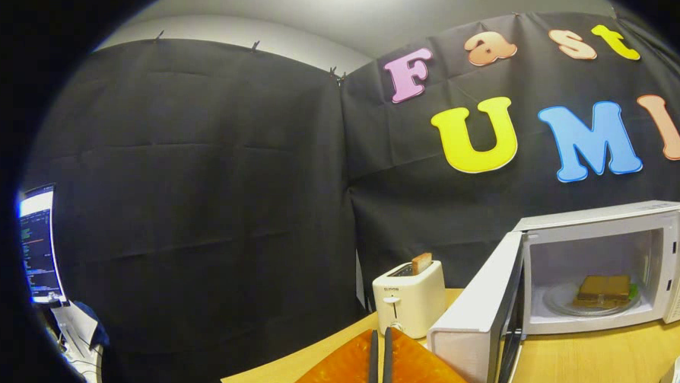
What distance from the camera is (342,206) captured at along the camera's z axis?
3.851 feet

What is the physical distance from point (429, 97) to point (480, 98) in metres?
0.231

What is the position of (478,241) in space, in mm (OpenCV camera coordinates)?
(490, 192, 769)

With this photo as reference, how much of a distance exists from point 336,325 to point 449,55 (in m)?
1.508

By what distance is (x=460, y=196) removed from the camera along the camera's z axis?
33.01 inches

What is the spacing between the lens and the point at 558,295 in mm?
336

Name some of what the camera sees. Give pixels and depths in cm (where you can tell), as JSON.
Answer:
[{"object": "round glass plate", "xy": [560, 301]}, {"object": "orange mat", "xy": [416, 371], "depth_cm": 7.7}, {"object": "white toaster", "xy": [409, 298], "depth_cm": 47.1}, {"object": "food", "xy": [602, 289]}, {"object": "monitor", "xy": [39, 247]}]

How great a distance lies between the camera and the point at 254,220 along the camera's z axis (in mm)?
878

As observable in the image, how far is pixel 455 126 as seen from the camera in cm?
87.1

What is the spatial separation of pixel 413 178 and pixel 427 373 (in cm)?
96.9

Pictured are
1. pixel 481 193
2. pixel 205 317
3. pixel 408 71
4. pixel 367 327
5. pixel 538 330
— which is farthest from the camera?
pixel 408 71

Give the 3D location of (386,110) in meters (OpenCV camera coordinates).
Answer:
(0.201, -0.456, 1.132)

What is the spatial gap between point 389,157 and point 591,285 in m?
0.944

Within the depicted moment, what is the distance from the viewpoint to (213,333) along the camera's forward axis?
63.7cm

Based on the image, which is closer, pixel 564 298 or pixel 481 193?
pixel 564 298

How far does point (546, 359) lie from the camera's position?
20.2 centimetres

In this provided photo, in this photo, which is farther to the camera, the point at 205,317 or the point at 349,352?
the point at 205,317

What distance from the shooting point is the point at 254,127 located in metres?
0.962
